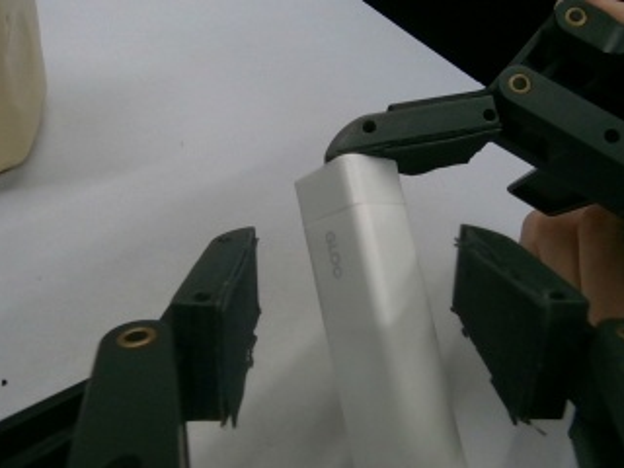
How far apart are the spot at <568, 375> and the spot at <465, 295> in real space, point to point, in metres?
0.031 m
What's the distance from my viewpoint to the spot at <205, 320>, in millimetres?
82 mm
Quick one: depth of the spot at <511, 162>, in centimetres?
36.1 cm
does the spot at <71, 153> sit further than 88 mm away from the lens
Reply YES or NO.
YES
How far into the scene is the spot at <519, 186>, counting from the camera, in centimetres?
12.4 cm
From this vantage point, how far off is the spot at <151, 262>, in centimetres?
19.1 cm
